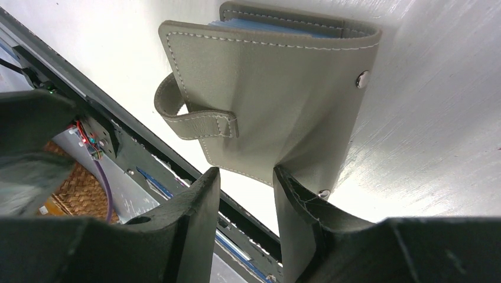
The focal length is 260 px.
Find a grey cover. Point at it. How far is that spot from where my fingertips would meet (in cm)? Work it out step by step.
Where the fingertips would meet: at (246, 171), depth ≈ 15.0 cm
Grey cover: at (263, 84), depth ≈ 10.4 cm
Ahead = object depth - fingertip depth = 10.4 - 15.0 = -4.6 cm
Right of the fingertips ≈ 0.8 cm
Down from the fingertips ≈ -4.0 cm
Straight-line distance = √(ahead² + right² + down²) = √((-4.6)² + 0.8² + (-4.0)²) = 6.1 cm
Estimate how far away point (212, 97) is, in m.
0.119
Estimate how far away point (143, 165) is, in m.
0.327
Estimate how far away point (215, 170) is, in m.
0.136
